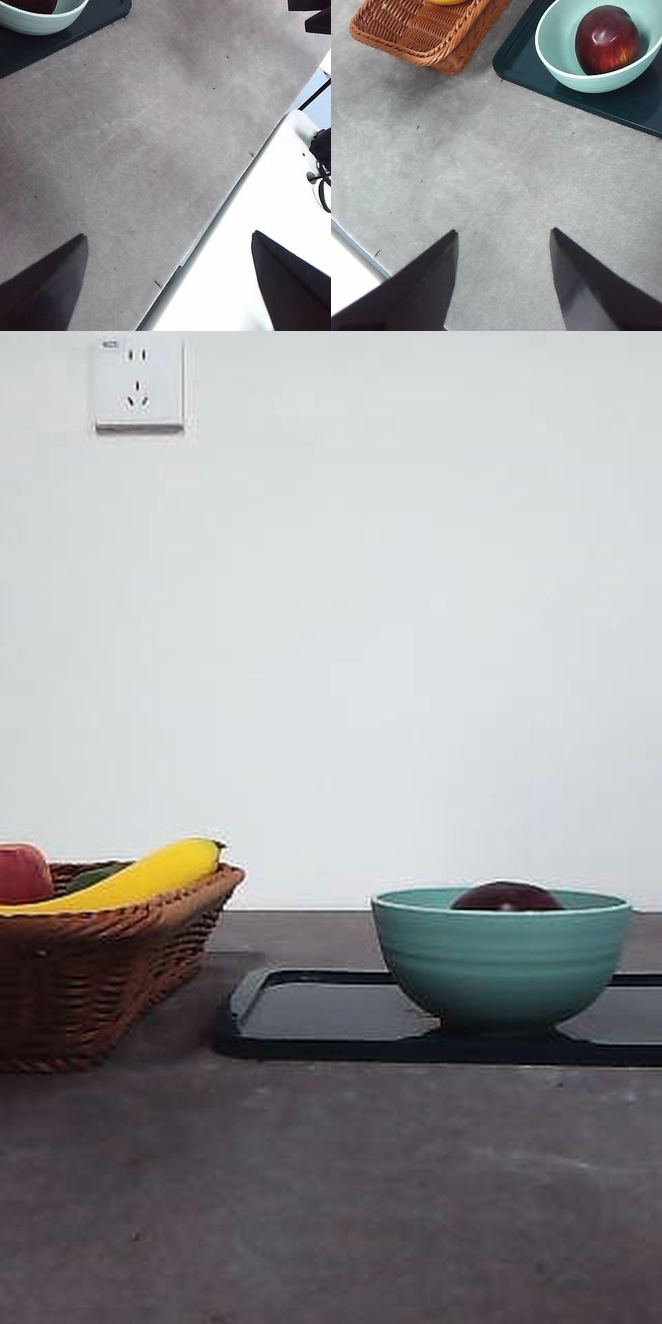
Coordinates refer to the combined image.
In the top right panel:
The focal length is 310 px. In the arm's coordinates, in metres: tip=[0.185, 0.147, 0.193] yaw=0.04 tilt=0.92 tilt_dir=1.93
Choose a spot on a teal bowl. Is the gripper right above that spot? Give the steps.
Teal bowl: pixel (600, 78)
Where the gripper would land: (578, 288)
Error right in the picture ≈ 0.047 m
Error up in the picture ≈ 0.162 m
Picture right, in the arm's axes = (cos(yaw), sin(yaw)) = (cos(0.04), sin(0.04)) = (0.999, 0.040)
Picture up, in the arm's axes = (-sin(yaw), cos(yaw)) = (-0.040, 0.999)
Move = error right × picture right + error up × picture up = 0.047 × (0.999, 0.040) + 0.162 × (-0.040, 0.999) = (0.040, 0.164) m
Goal = tip + move = (0.185, 0.147) + (0.040, 0.164) = (0.225, 0.311) m
Distance to move = √(0.040² + 0.164²) = 0.169 m
Lined up (within 0.02 m)? 0.169 ≥ 0.02, so no
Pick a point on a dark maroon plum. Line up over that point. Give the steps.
Dark maroon plum: pixel (607, 38)
Where the gripper would land: (578, 288)
Error right in the picture ≈ 0.057 m
Error up in the picture ≈ 0.204 m
Picture right, in the arm's axes = (cos(yaw), sin(yaw)) = (cos(0.04), sin(0.04)) = (0.999, 0.040)
Picture up, in the arm's axes = (-sin(yaw), cos(yaw)) = (-0.040, 0.999)
Move = error right × picture right + error up × picture up = 0.057 × (0.999, 0.040) + 0.204 × (-0.040, 0.999) = (0.049, 0.206) m
Goal = tip + move = (0.185, 0.147) + (0.049, 0.206) = (0.234, 0.353) m
Distance to move = √(0.049² + 0.206²) = 0.212 m
Already lined up (within 0.02 m)? 0.212 ≥ 0.02, so no
